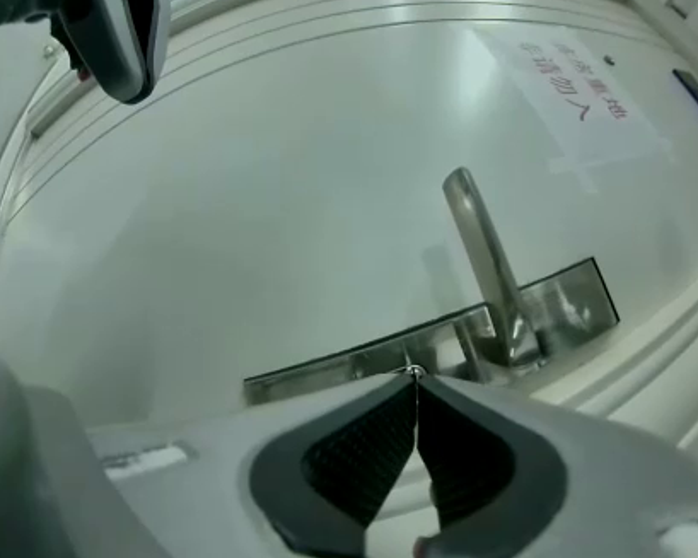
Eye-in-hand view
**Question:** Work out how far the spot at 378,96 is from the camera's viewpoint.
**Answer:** 257 mm

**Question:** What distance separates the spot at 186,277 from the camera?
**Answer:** 251 mm

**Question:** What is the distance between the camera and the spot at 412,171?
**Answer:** 228 mm

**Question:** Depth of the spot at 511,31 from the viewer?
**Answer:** 252 mm

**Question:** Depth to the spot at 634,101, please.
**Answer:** 186 mm

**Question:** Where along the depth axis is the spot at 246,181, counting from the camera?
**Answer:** 262 mm

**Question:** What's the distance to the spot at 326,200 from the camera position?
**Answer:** 238 mm

